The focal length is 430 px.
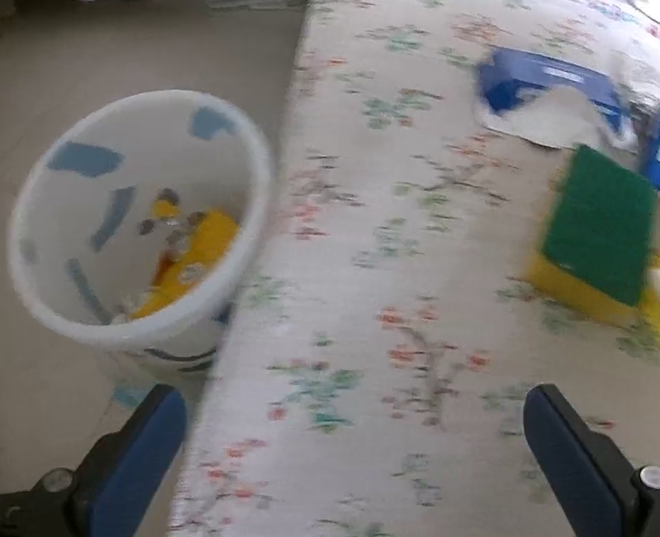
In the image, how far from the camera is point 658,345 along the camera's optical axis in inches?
6.96

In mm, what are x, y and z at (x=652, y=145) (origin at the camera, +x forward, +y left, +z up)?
(205, -202, 79)

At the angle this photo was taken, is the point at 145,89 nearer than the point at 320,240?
No

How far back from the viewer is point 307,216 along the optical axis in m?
0.22

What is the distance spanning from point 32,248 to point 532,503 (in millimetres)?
328

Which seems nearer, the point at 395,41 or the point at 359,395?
the point at 359,395

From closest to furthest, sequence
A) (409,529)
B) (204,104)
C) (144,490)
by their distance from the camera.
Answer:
(144,490) → (409,529) → (204,104)

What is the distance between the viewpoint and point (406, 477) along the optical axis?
158 mm

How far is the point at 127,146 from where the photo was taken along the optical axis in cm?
30.6

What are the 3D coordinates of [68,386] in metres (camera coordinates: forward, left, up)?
(0.490, 0.362, -0.159)

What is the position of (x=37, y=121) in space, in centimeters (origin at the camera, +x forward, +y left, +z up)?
(73.7, 64.8, 32.2)

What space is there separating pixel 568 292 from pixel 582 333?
2.4cm

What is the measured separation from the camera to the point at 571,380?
0.17 m

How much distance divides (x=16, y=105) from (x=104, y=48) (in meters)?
0.26

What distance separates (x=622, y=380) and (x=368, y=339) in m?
0.13

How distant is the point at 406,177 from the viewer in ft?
0.74

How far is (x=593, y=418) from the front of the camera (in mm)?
164

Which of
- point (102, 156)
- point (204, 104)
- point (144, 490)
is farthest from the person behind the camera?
point (102, 156)

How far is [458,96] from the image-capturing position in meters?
0.26

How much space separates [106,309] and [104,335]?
15.4cm

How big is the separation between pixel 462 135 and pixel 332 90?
0.288ft

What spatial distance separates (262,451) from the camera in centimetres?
16.7

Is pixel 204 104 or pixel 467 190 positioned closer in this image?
pixel 467 190
